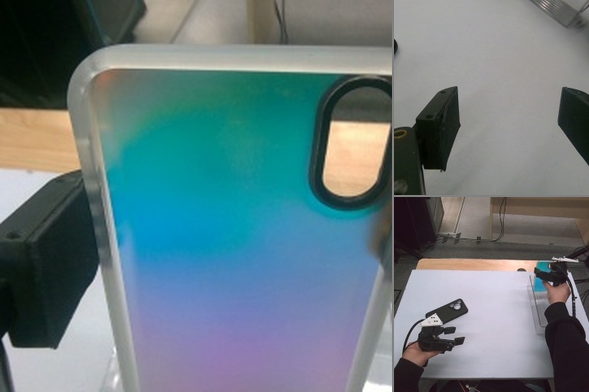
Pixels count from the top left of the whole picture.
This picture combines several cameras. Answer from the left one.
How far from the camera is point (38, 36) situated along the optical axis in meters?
1.224

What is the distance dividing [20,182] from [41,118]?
11.6 cm

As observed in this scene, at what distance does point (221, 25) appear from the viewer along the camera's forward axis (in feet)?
6.072

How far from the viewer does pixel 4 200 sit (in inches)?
11.25

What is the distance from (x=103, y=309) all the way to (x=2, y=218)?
0.123 meters

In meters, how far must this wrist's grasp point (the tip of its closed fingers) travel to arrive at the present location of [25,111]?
0.364

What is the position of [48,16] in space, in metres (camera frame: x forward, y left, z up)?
(1.213, 0.498, 0.604)

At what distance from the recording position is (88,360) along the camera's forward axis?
195 millimetres

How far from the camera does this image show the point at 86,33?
1.346 metres

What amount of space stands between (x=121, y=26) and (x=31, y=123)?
5.059ft

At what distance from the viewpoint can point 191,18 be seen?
6.385ft

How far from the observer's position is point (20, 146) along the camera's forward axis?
363mm

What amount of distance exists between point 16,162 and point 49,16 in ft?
3.572

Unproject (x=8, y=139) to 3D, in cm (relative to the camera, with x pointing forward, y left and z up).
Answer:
(37.2, 19.2, 5.8)

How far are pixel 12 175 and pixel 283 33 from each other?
5.375ft

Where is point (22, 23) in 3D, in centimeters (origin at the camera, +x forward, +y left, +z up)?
(116.2, 56.0, 55.6)

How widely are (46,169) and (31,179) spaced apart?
41 millimetres

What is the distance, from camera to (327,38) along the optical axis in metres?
1.577

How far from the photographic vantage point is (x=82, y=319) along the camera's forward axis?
0.691 ft
